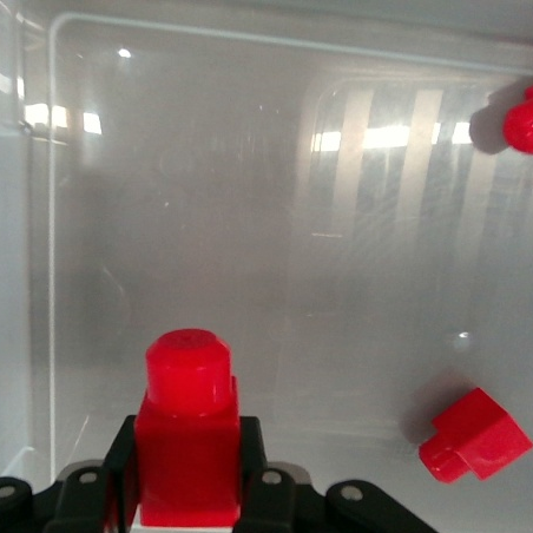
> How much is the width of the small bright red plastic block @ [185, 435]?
roughly 3.0 cm
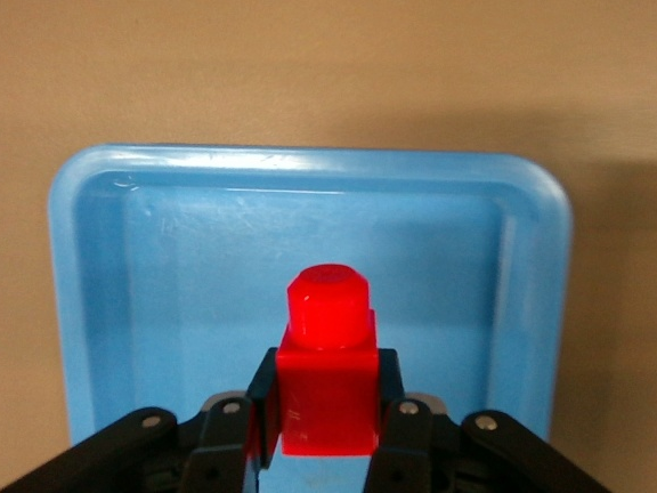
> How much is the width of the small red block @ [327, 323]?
roughly 3.1 cm
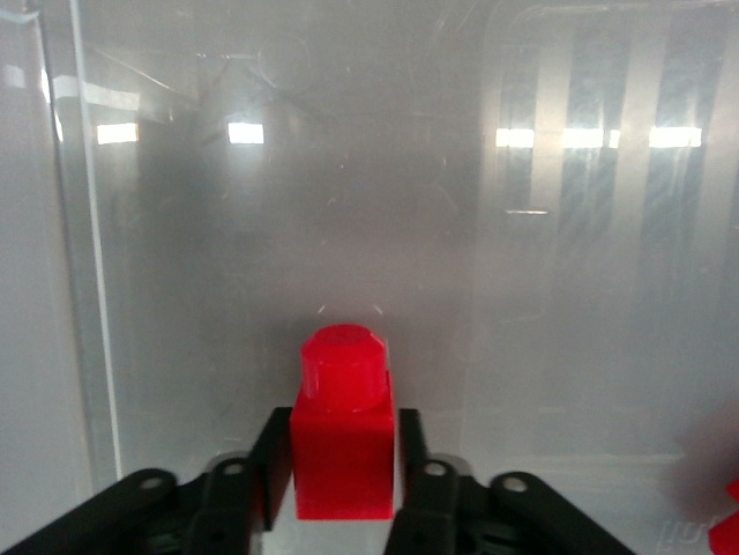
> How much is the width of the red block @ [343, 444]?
roughly 3.0 cm
